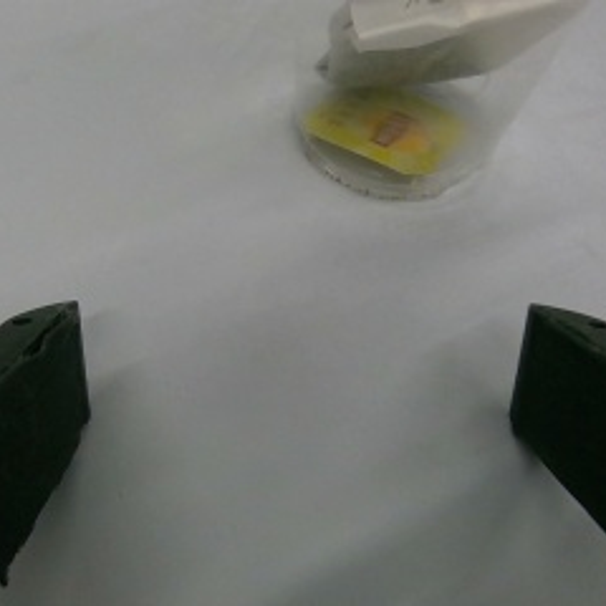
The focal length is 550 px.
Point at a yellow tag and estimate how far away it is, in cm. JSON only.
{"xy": [382, 122], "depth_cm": 12.6}
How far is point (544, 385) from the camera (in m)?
0.080
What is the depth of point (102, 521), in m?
0.088
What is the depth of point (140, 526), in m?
0.088
